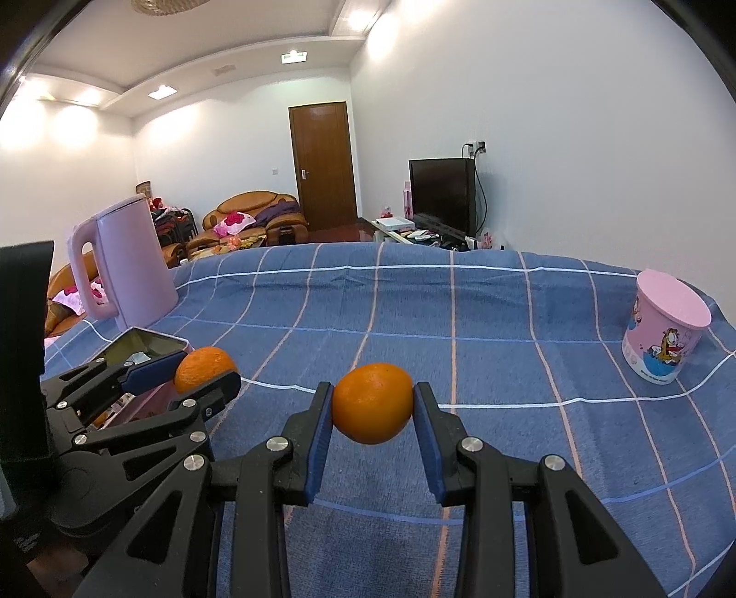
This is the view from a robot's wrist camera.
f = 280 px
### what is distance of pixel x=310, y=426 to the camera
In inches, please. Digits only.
3.5

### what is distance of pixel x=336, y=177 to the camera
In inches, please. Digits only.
154.3

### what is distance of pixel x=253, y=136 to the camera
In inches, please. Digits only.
127.4

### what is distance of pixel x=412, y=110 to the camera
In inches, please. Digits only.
73.7

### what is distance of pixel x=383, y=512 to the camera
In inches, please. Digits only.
5.2

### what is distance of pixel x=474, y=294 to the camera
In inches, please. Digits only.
11.6

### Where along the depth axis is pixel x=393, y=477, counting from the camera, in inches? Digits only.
6.1

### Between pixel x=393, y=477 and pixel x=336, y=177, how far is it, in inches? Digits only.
173.4

